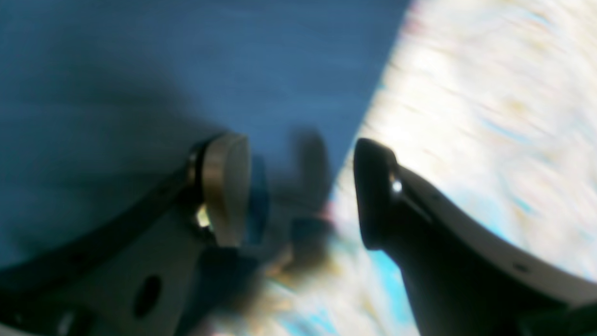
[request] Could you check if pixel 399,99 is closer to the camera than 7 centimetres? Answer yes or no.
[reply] no
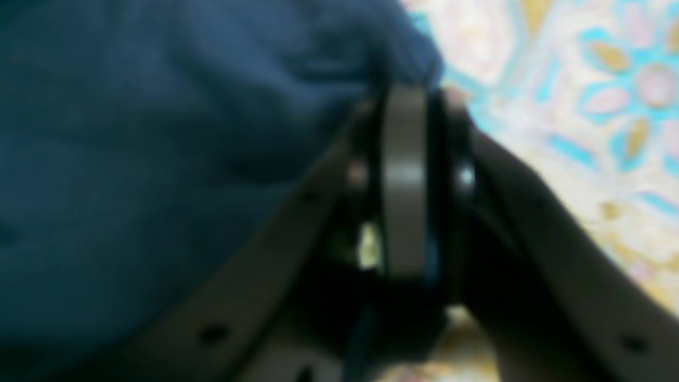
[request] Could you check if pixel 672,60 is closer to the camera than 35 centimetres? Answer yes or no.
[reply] yes
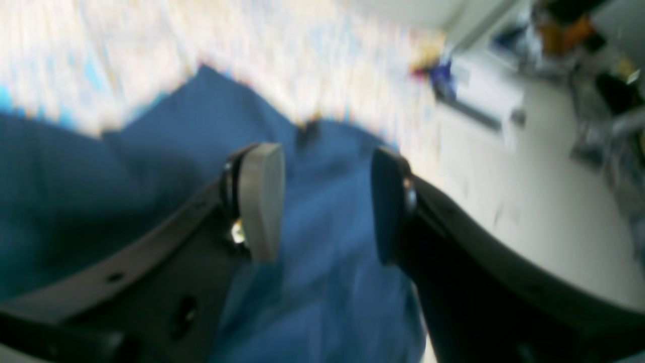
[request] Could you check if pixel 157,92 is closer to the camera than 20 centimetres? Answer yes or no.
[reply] no
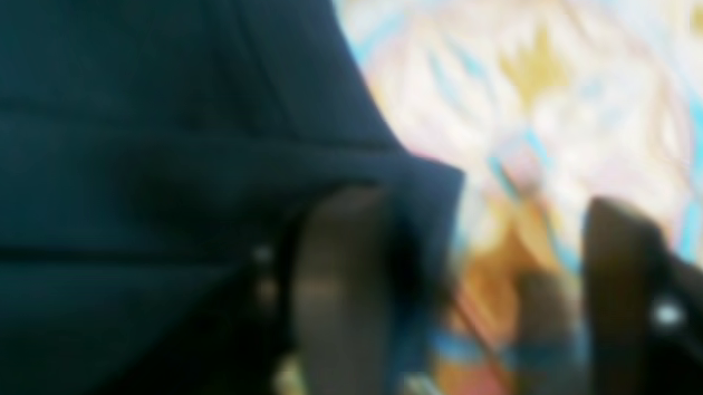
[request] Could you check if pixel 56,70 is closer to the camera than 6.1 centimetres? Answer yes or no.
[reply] no
